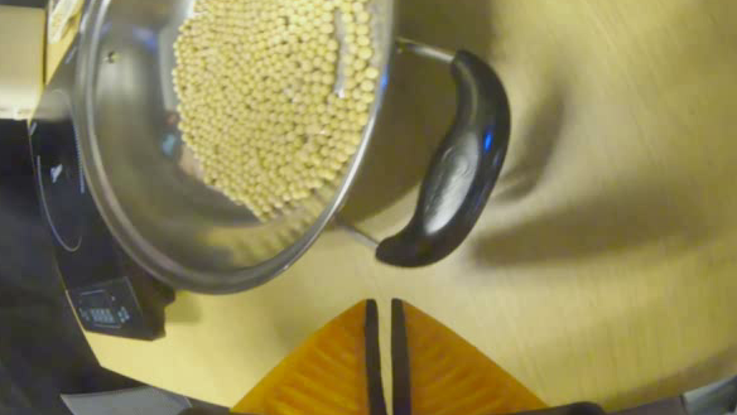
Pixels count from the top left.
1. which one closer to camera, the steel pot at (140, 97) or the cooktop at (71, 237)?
the steel pot
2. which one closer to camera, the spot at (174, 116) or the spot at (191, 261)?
the spot at (191, 261)
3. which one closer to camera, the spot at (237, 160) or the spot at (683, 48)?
the spot at (683, 48)
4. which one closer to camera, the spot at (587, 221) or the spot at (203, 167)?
the spot at (587, 221)
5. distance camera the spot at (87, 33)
0.23 m
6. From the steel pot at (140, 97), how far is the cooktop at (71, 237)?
0.25 m
